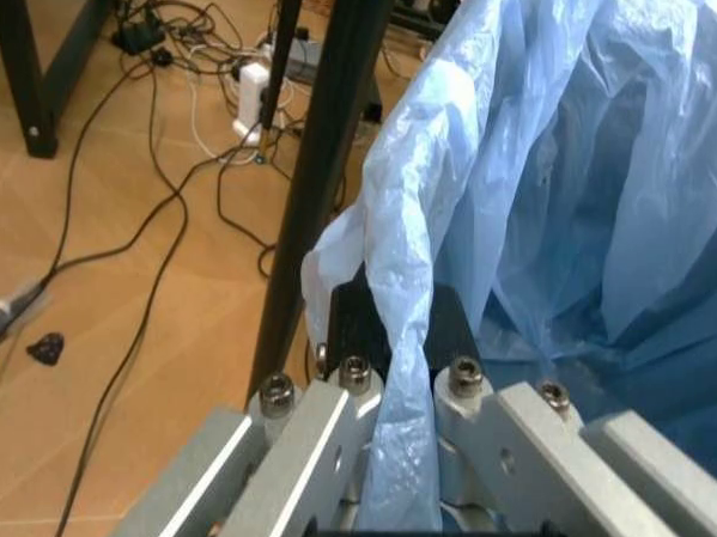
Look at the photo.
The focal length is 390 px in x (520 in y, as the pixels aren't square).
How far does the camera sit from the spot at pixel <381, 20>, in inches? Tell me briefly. Its depth is about 12 in.
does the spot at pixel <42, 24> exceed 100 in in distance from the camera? no
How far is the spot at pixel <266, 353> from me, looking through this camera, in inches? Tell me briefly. Around 18 in.
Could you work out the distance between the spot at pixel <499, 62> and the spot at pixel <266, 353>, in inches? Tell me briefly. They're about 15 in apart.
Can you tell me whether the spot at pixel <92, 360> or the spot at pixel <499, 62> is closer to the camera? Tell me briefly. That would be the spot at pixel <499, 62>.
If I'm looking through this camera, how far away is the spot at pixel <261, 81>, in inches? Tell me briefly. Close to 45 in.
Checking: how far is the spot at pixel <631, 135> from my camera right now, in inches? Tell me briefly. 6 in or so.
